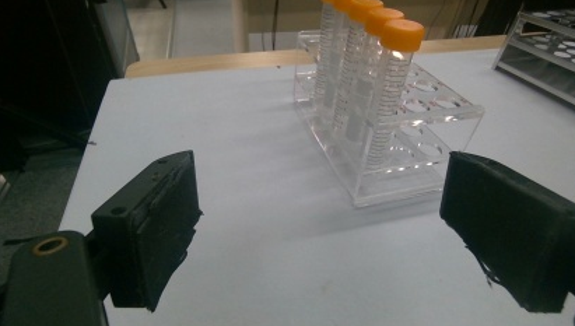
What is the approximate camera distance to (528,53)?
386 mm

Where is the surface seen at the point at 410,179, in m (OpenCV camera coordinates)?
(0.092, 0.013, 0.226)

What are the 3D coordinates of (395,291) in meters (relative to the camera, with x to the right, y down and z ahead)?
(0.062, 0.074, 0.175)

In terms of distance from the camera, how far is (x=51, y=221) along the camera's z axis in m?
0.992

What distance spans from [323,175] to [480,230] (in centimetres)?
16.4

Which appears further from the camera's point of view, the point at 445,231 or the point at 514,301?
the point at 445,231

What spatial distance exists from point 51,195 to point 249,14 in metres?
1.119

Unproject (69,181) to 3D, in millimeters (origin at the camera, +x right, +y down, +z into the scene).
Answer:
(-819, 68, 1132)

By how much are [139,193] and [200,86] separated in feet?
0.993

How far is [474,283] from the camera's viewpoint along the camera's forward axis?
181 millimetres

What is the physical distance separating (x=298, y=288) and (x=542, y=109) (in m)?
0.351

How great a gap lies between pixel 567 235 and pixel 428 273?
0.134m

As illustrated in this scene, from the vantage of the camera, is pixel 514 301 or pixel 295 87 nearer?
pixel 514 301

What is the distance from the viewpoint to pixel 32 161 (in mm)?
1196

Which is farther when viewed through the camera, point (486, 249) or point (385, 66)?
point (385, 66)

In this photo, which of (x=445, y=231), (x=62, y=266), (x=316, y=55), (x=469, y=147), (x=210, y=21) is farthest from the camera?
(x=210, y=21)

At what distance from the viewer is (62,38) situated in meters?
1.008

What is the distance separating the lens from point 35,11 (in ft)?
3.044

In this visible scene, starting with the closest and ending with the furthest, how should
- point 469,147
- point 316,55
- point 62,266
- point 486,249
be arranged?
point 62,266
point 486,249
point 316,55
point 469,147

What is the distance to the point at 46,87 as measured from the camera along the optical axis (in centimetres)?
107.2

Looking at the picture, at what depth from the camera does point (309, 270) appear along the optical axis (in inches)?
7.17

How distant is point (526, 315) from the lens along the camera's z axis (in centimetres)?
16.7

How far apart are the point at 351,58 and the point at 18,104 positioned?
1.341m
